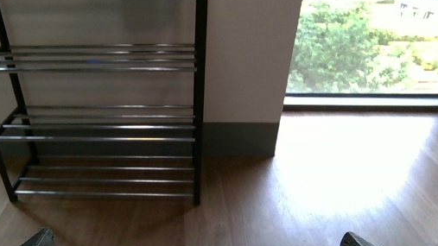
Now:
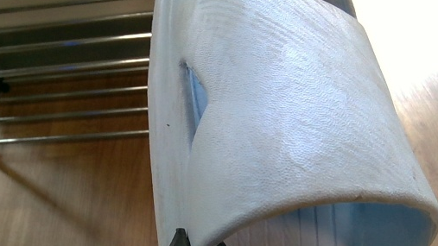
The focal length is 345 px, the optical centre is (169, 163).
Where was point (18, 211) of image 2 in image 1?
out of view
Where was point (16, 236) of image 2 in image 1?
out of view
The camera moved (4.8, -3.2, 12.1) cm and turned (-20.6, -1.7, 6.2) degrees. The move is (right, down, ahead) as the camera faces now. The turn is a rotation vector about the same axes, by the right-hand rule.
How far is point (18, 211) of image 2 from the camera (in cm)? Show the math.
In image 1: out of view, so can't triangulate
Depth by eye ≈ 59.3 cm
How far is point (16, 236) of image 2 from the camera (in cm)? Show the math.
In image 1: out of view, so can't triangulate
Depth by eye ≈ 56.7 cm
